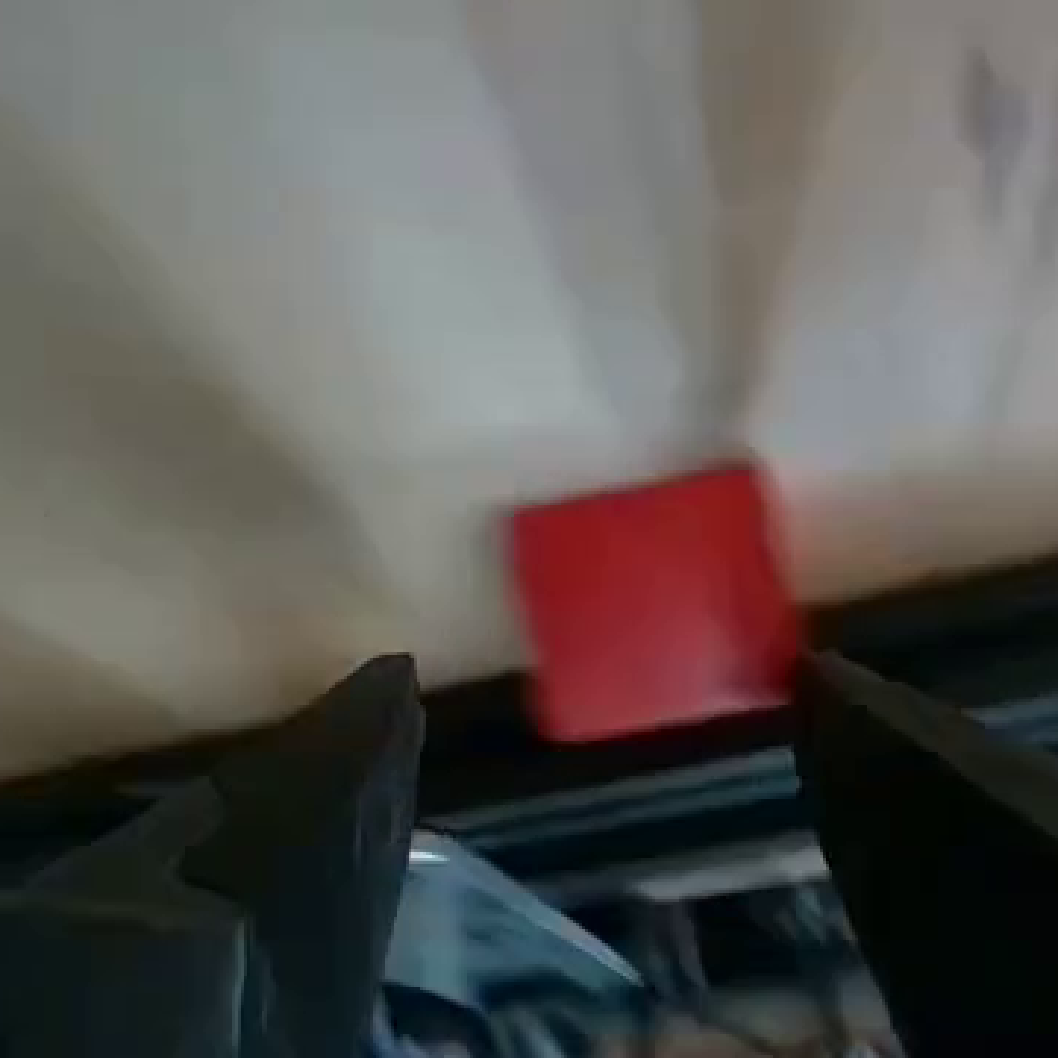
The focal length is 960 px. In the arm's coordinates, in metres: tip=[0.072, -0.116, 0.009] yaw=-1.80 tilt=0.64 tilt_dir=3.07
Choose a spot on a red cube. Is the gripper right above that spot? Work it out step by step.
Red cube: at (653, 598)
Where the gripper would land: (616, 662)
Offset right in the image ≈ 0.005 m
Offset up in the image ≈ 0.003 m
Image right, in the arm's axes = (cos(yaw), sin(yaw)) = (cos(-1.80), sin(-1.80)) = (-0.227, -0.974)
Image up, in the arm's axes = (-sin(yaw), cos(yaw)) = (0.974, -0.227)
Move = offset right · image right + offset up · image up = 0.005 · (-0.227, -0.974) + 0.003 · (0.974, -0.227) = (0.002, -0.006) m
Target = tip + move = (0.072, -0.116) + (0.002, -0.006) = (0.074, -0.122) m
Length of the move = √(0.002² + (-0.006)²) = 0.006 m
Lined up (within 0.02 m)? 0.006 < 0.02, so yes
